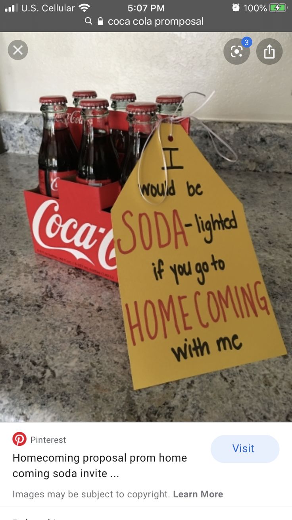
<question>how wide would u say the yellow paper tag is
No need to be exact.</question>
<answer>Close to 0.11 m.</answer>
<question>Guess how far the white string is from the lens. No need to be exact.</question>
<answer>Its depth is about 0.46 m.</answer>
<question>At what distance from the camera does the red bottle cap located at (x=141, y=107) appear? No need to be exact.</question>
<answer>About 0.46 m.</answer>
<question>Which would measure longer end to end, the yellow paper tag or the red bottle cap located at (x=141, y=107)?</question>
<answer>The yellow paper tag, I'd say.</answer>
